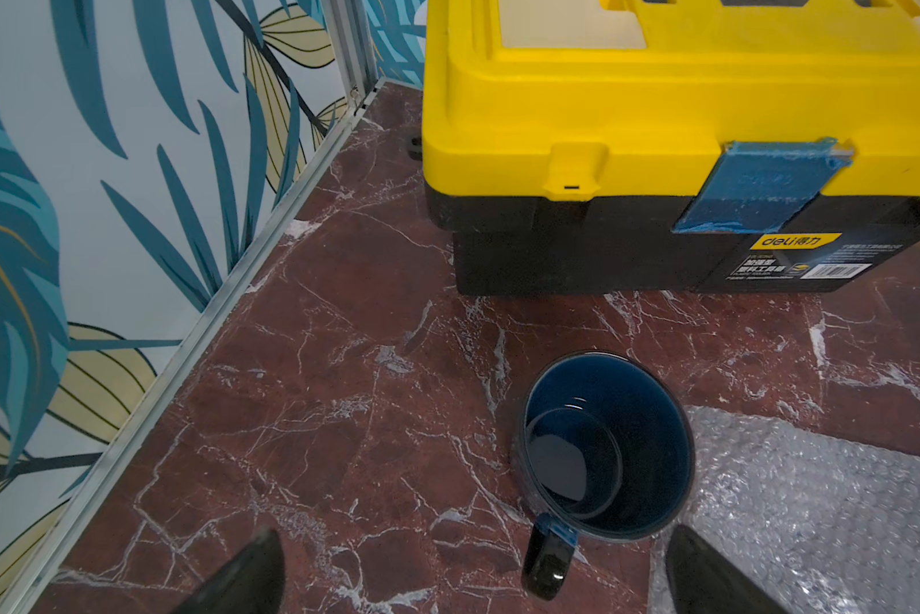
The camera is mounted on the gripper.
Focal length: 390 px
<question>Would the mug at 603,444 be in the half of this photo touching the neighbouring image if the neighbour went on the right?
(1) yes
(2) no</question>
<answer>1</answer>
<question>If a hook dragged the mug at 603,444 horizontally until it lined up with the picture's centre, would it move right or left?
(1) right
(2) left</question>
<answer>2</answer>
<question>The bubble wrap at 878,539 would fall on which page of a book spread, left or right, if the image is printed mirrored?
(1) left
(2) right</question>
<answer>1</answer>
